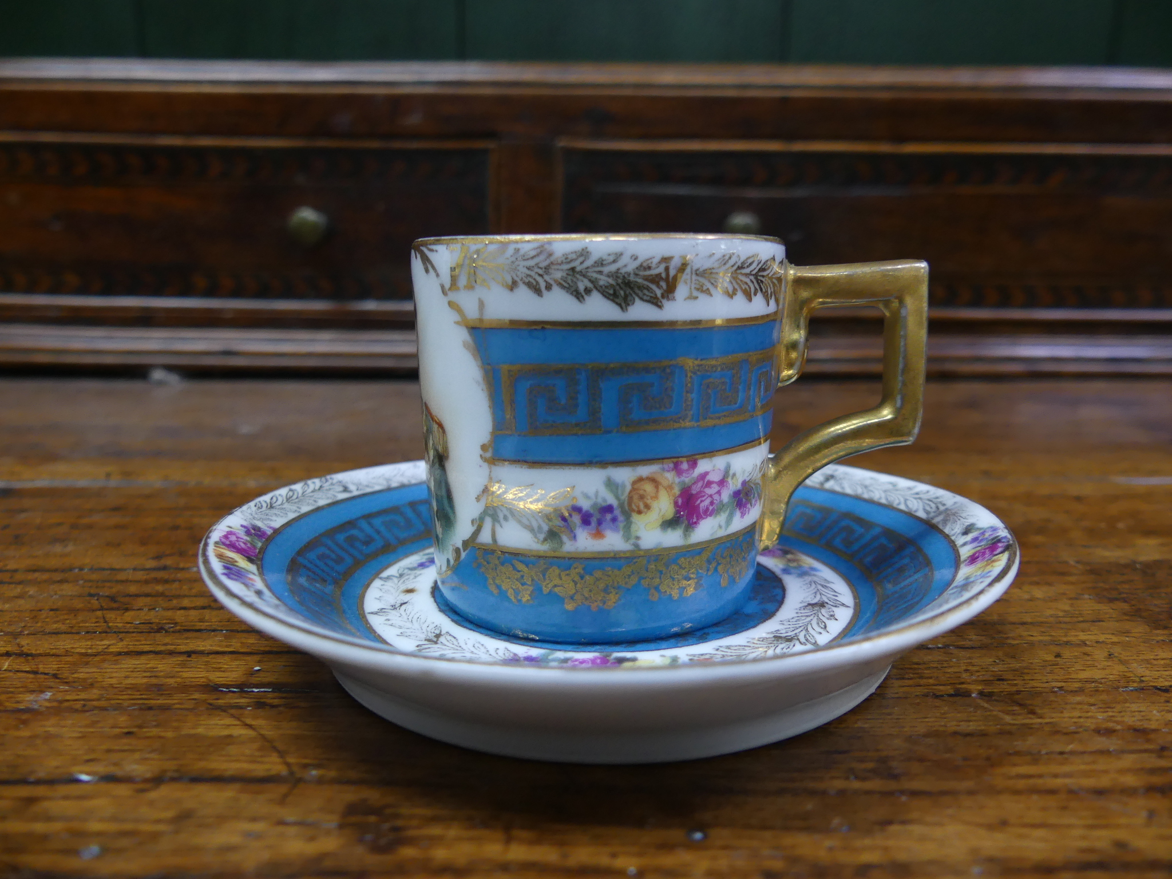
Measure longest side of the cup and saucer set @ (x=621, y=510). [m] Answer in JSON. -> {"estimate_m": 0.111}
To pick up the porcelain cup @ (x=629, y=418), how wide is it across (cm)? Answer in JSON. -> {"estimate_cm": 7.6}
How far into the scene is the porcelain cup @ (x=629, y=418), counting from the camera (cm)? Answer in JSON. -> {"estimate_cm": 14.6}
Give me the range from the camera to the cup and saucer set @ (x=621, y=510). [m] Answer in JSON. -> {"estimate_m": 0.149}
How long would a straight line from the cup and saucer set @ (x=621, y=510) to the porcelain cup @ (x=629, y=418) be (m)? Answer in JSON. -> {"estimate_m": 0.013}
